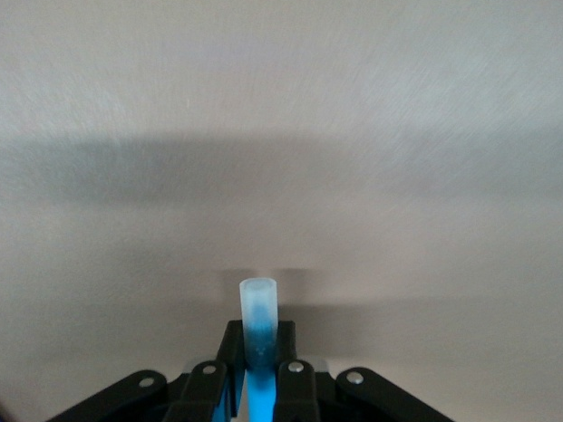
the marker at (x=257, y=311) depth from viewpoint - 13.4 cm
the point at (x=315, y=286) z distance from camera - 16.4 cm
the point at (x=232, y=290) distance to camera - 16.6 cm
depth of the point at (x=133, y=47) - 14.6 cm
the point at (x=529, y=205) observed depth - 15.3 cm
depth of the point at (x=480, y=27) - 13.9 cm
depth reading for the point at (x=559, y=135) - 14.7 cm
